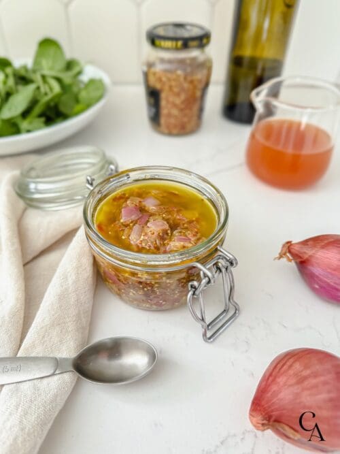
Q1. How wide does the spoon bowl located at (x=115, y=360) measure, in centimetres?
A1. around 2.9 centimetres

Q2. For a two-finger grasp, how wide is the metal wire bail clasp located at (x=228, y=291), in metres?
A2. around 0.029 metres

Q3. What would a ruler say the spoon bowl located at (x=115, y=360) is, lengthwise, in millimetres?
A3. around 53 millimetres

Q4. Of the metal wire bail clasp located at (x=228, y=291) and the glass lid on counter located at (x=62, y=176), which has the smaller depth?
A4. the metal wire bail clasp

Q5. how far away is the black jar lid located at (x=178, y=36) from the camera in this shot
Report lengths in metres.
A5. around 0.567 metres

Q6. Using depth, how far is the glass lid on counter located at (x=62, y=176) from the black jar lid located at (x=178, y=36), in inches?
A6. around 7.2 inches

